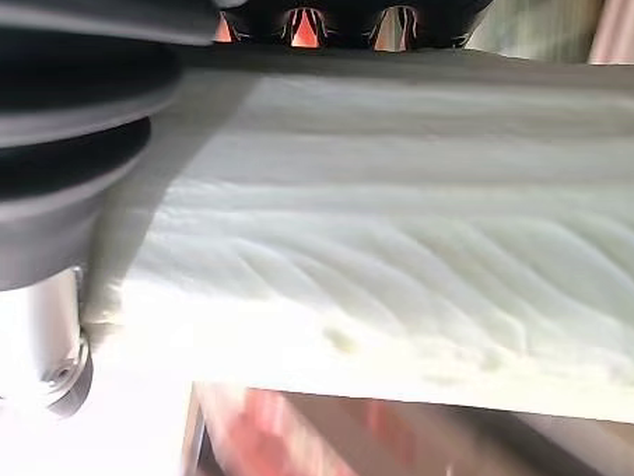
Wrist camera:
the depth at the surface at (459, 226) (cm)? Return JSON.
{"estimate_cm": 7.5}
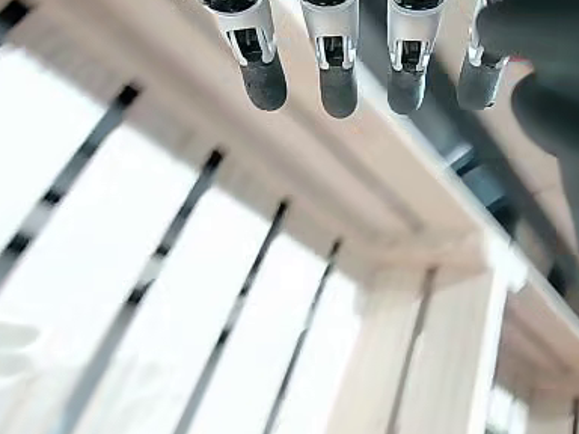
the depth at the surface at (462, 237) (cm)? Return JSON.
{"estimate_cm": 42.4}
